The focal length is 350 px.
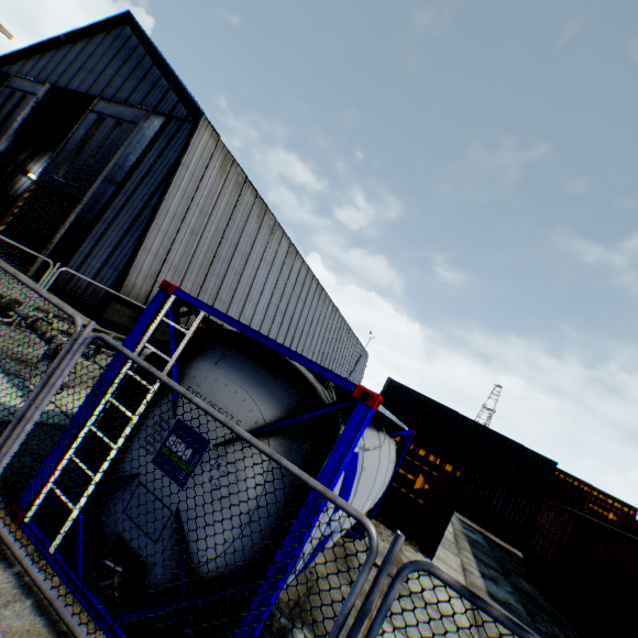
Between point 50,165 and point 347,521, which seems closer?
point 347,521

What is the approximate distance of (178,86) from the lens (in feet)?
64.4

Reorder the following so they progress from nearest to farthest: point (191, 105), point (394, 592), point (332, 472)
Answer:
point (394, 592)
point (332, 472)
point (191, 105)

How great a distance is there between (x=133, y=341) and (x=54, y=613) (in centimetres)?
255

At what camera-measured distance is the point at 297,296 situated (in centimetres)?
3081

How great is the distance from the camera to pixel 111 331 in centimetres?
1508

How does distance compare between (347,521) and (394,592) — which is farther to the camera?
(347,521)

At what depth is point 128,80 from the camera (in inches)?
839

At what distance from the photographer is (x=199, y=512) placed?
10.7 feet

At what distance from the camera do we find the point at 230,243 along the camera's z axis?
837 inches

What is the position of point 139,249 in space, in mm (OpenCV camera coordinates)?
(-7854, -3019, 15677)

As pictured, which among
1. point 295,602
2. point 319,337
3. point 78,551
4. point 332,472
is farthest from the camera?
point 319,337

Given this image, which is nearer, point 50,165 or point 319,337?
point 50,165

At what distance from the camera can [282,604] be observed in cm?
474

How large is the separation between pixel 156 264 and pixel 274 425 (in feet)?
51.0

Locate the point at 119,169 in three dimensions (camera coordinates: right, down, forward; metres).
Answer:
(-10.27, -7.63, 18.61)

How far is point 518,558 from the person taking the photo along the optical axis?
730 inches

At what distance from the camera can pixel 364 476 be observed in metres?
5.01

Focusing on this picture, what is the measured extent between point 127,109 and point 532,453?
32.2 meters

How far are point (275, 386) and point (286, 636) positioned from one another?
3236mm

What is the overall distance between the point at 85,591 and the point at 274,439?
2.26 m

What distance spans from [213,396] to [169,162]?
57.4ft

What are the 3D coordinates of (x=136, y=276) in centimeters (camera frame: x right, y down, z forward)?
(-804, -184, 1583)
